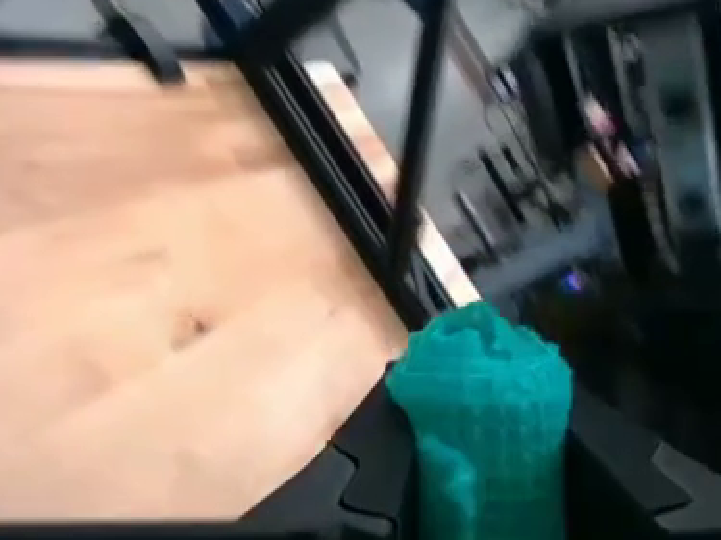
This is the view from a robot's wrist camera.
Q1. Between the surface at 127,193 and the surface at 431,16, how far is it (cm)? Just the number.
A1. 26.6

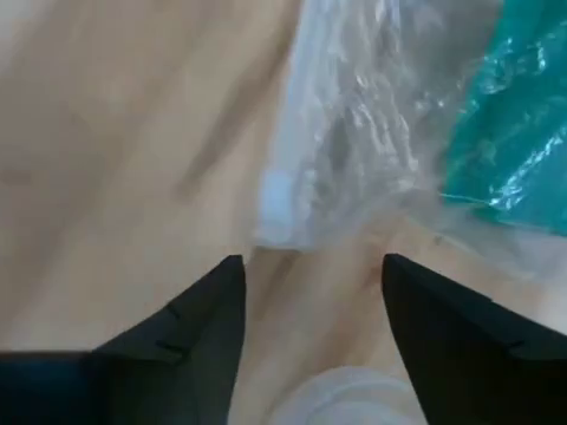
Q2. Between the surface at 357,44 and the surface at 98,311, how far is it (cm)? Just the number.
A2. 13.8

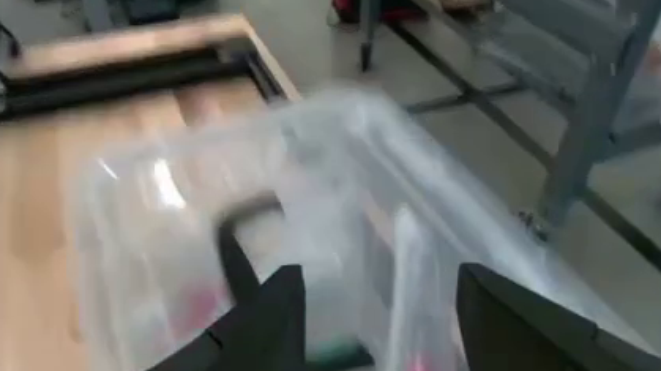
Q3. Between the surface at 253,324 and the surface at 463,70, how far is it (cm)? Just the number.
A3. 237.7

